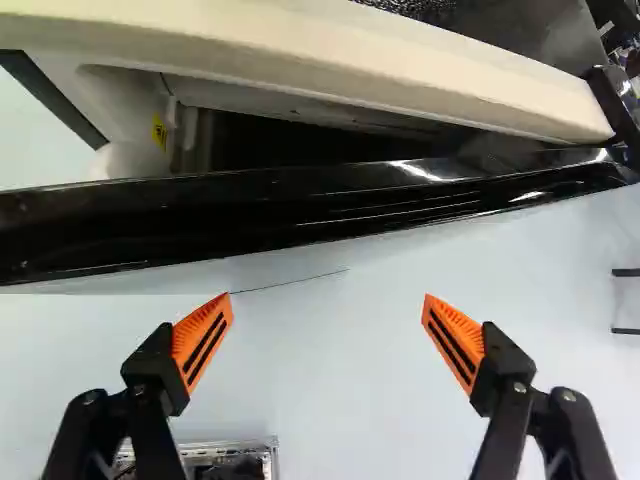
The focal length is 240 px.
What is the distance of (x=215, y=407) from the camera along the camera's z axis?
30.11 inches

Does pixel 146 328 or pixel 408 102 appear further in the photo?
pixel 146 328

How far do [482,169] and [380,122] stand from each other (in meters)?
0.161

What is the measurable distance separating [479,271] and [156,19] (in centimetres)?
131.6

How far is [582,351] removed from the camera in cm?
122.4

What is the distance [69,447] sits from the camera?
0.262 ft

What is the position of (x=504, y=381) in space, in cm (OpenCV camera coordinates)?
(8.2, 6.2, 11.2)

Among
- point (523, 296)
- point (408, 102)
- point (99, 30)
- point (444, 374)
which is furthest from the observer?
point (523, 296)

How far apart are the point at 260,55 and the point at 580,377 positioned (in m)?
1.857

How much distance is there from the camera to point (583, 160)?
20.6cm

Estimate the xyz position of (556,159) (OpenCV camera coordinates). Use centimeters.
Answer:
(19.1, -7.6, 19.9)

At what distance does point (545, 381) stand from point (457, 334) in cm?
149.9

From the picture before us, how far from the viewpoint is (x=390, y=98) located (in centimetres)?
15.8

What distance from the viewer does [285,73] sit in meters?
0.138

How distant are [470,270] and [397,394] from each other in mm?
643

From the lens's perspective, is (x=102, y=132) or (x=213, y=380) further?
(x=213, y=380)

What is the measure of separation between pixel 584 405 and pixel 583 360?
68.18 inches

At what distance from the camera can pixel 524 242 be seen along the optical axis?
1.250 metres

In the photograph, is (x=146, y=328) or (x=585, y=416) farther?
(x=146, y=328)

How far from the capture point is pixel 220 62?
13.0 centimetres

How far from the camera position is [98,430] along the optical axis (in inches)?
3.67

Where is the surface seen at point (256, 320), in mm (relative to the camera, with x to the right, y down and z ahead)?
(-259, 250, 845)

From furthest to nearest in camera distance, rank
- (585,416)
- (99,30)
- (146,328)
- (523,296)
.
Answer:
(523,296), (146,328), (99,30), (585,416)
